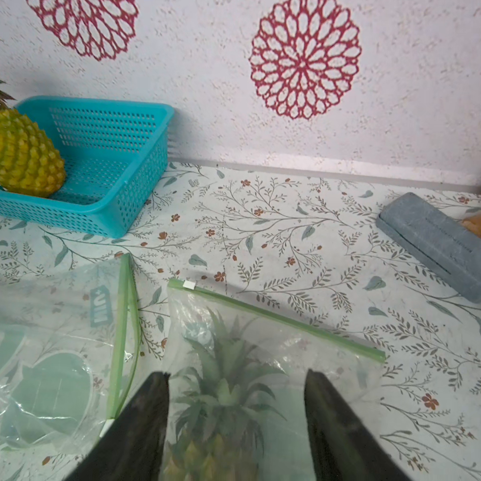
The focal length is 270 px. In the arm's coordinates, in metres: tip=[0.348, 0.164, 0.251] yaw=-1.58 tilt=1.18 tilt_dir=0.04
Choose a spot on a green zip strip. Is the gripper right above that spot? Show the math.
Green zip strip: at (361, 349)
Where the gripper would land: (263, 454)
Error right in the image ≈ 0.122 m
Error up in the image ≈ 0.093 m
Image right, in the arm's axes = (cos(yaw), sin(yaw)) = (cos(-1.58), sin(-1.58)) = (-0.009, -1.000)
Image up, in the arm's axes = (-sin(yaw), cos(yaw)) = (1.000, -0.009)
Move = error right × image right + error up × image up = 0.122 × (-0.009, -1.000) + 0.093 × (1.000, -0.009) = (0.092, -0.123) m
New position = tip + move = (0.348, 0.164) + (0.092, -0.123) = (0.440, 0.041) m
Distance to move = √(0.092² + (-0.123)²) = 0.154 m
Lined up (within 0.02 m)? 0.154 ≥ 0.02, so no
